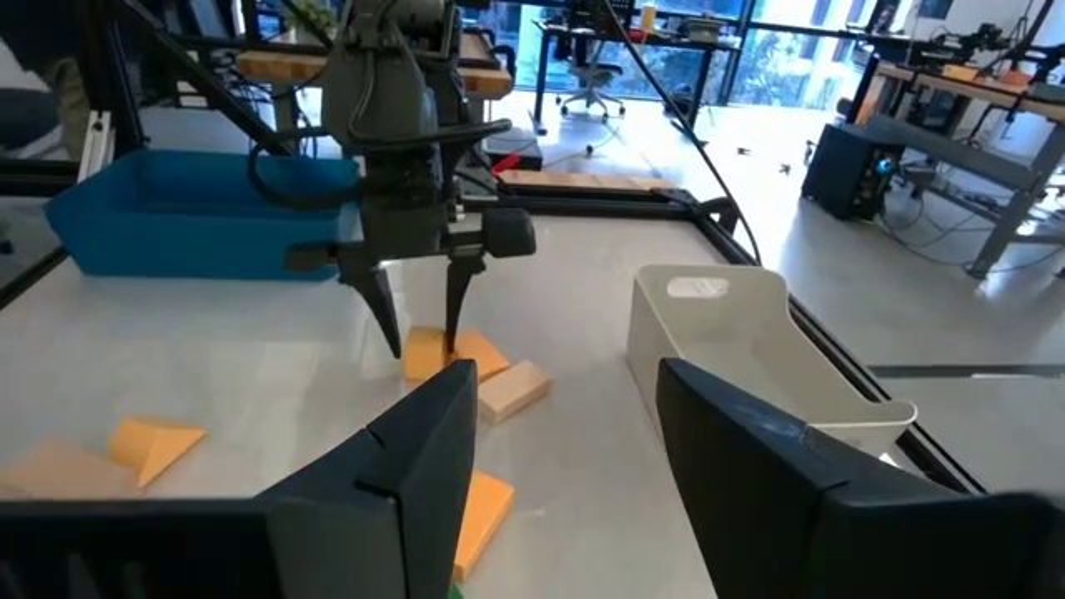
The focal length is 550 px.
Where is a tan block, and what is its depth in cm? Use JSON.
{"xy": [520, 385], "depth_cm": 42.0}
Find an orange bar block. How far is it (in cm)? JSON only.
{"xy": [57, 473], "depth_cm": 29.3}
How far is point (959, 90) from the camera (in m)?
2.684
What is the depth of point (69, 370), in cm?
40.4
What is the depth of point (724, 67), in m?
4.234
